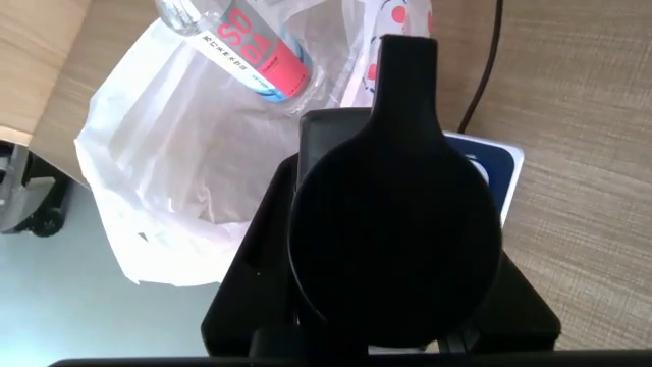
Quick one: the bottle at (x=245, y=46) or the scanner at (x=493, y=167), which is farther out from the camera?
The bottle.
How far is the scanner at (x=493, y=167) away from the bottle at (x=245, y=46)?
176 mm.
Which is nearest the camera out of the spot at pixel (x=66, y=345) and the bag at (x=174, y=184)?
The bag at (x=174, y=184).
Based on this photo, what's the distance between the bag at (x=174, y=184) and the spot at pixel (x=164, y=89)?
108 mm.
What's the distance to the spot at pixel (x=622, y=191) from the camera position?
215 mm.
I'd like the distance from the camera to the spot at pixel (x=558, y=238).
225 mm.
Depth-wise, the spot at pixel (x=164, y=89) or the spot at pixel (x=208, y=189): which comes first?
The spot at pixel (x=164, y=89).
